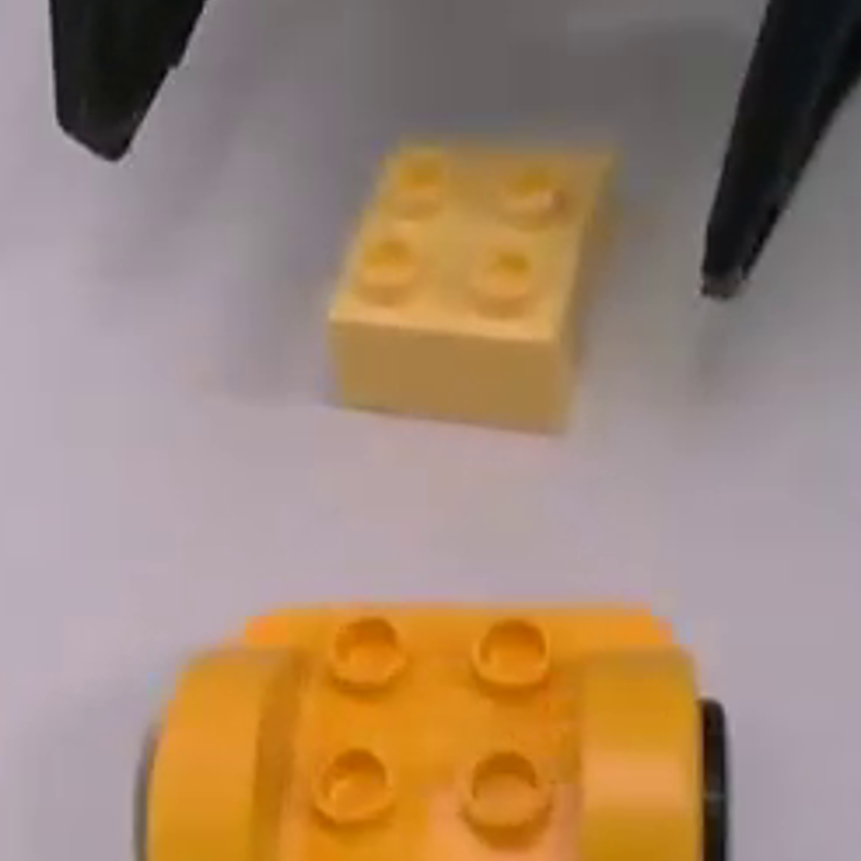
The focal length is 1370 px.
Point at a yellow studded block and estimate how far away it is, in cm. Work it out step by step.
Pixel: (474, 250)
Edges: (439, 417), (485, 152)
Span in the image = √((485 − 439)² + (417 − 152)²) = 269 px
Physical span ≈ 3.8 cm
Depth = focal length × physical span ÷ span in the image = 1370 × 3.8 ÷ 269 = 19.4 cm
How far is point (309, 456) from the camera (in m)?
0.20
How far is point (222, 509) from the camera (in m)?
0.20
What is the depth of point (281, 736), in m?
0.14
